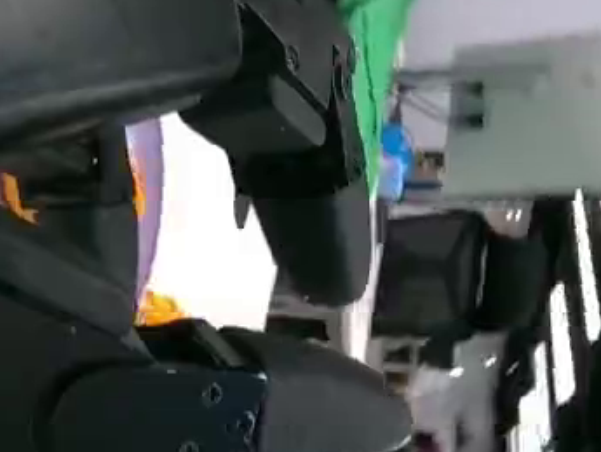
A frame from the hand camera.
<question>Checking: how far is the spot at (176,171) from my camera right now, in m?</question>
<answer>roughly 0.55 metres</answer>
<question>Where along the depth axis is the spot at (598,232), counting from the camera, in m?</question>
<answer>roughly 5.02 metres</answer>
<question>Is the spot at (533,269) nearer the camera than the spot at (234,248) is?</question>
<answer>nope</answer>
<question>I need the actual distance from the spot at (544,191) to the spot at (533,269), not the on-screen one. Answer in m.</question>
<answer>roughly 0.87 metres</answer>
